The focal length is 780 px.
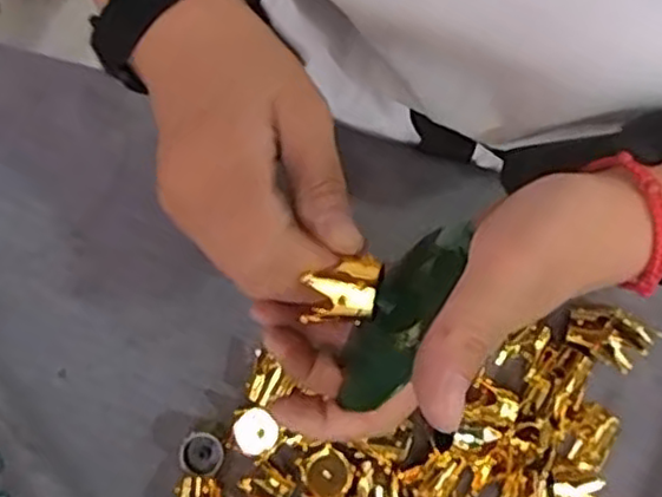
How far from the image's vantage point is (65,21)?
1.208 metres

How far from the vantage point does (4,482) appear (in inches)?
16.37

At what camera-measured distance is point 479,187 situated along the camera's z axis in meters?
0.442

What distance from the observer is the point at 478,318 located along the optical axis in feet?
0.732

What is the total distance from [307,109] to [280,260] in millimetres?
62

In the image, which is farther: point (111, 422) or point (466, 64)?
point (111, 422)

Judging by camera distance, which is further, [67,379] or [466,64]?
[67,379]

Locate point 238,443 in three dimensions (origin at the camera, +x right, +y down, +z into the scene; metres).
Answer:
(-0.046, 0.099, 0.400)

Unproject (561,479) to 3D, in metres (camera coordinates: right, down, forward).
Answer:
(0.117, 0.117, 0.392)

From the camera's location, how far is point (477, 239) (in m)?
0.247

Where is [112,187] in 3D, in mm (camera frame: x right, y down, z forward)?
(-121, -34, 439)

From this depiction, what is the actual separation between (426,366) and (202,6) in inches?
6.38

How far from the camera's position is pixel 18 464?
40.7 centimetres

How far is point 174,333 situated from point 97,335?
1.62 inches

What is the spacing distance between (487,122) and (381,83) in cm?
6.8

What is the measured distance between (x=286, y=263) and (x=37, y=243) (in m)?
0.233

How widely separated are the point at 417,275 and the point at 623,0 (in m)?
0.123

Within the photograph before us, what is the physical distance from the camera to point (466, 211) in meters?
0.443

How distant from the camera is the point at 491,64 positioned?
29.0cm

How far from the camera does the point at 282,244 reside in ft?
0.824
